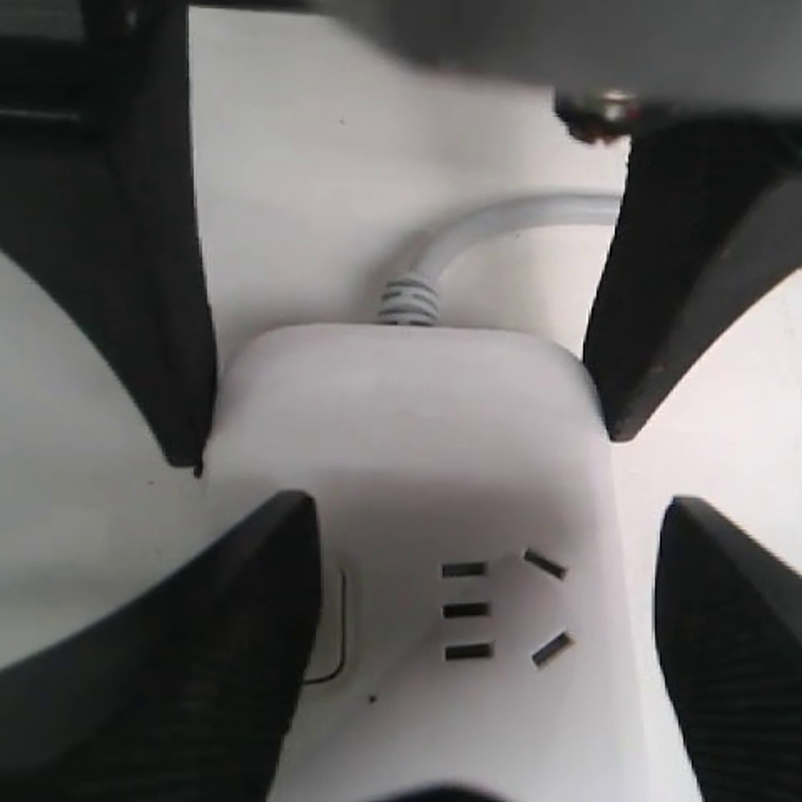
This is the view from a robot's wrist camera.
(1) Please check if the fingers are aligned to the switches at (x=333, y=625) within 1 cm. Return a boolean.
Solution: False
